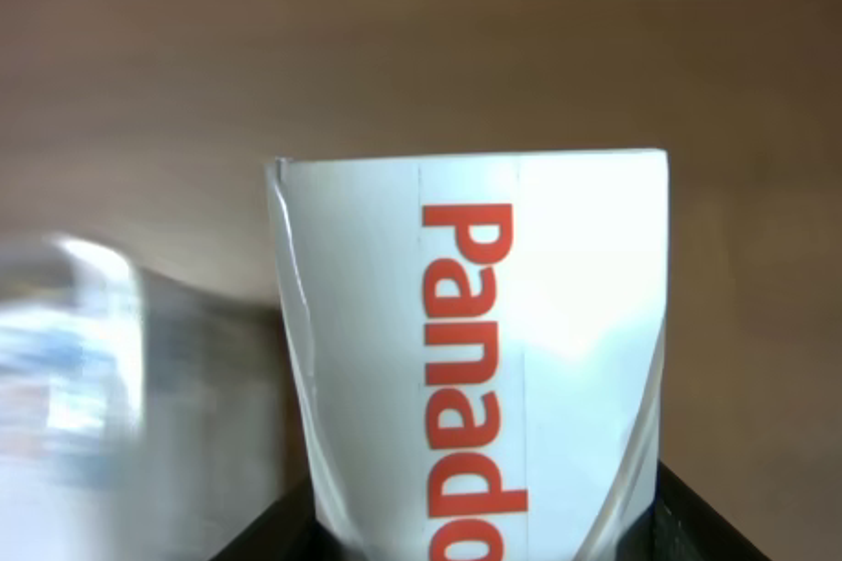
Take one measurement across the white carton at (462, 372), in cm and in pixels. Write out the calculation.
Physical size ≈ 4.5 cm
Edges: (296, 378), (661, 367)
Size in the image = sqrt((661 - 296)^2 + (378 - 367)^2) = 365 px
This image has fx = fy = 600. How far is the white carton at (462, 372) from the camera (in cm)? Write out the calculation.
Distance = focal length * physical size / size in the image = 600 * 4.5 / 365 = 7.4 cm
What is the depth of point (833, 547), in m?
0.21
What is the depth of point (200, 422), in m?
0.26
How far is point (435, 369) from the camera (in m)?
0.07
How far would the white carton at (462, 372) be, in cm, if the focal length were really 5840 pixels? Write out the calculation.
Distance = focal length * physical size / size in the image = 5840 * 4.5 / 365 = 72.0 cm
